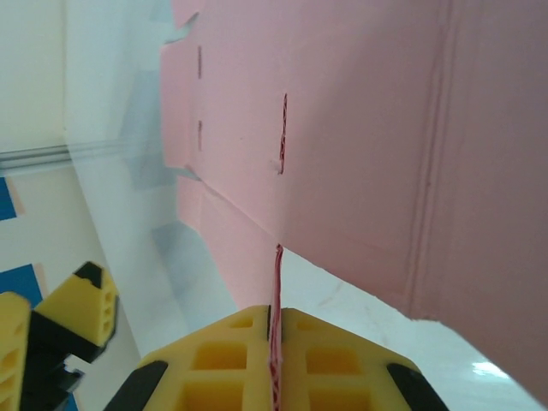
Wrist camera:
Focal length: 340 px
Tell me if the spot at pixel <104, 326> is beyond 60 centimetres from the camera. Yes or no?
No
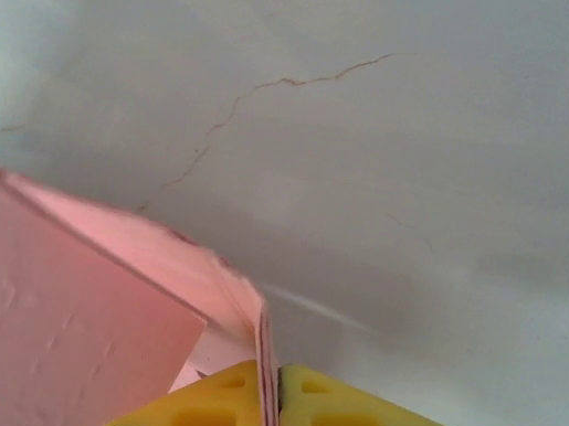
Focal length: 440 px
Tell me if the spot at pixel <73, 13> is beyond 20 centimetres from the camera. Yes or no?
Yes
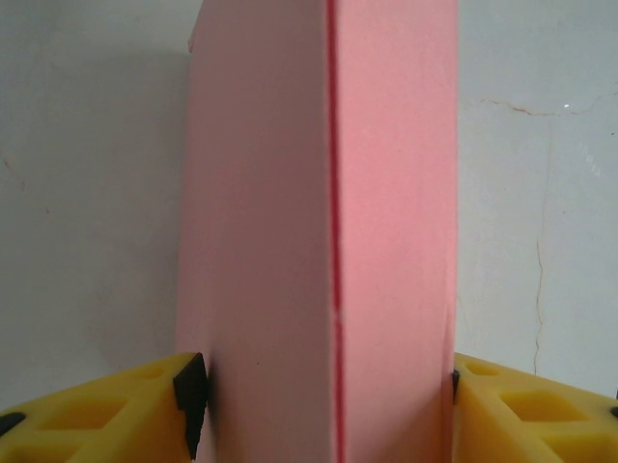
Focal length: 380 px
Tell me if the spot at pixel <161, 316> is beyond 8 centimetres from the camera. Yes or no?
Yes
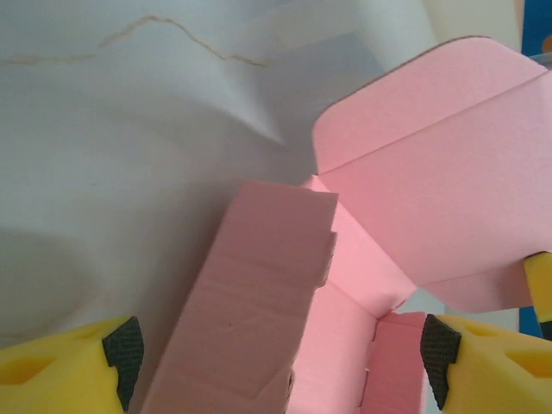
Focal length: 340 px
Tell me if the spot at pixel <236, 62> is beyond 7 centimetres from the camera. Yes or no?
Yes
